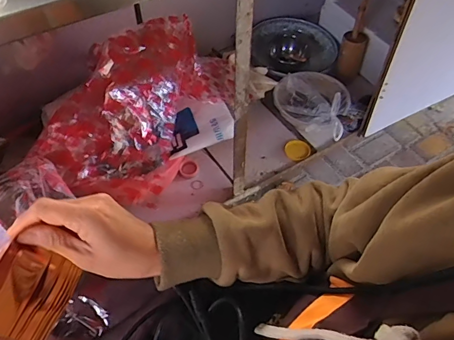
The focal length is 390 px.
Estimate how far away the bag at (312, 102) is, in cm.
135.7
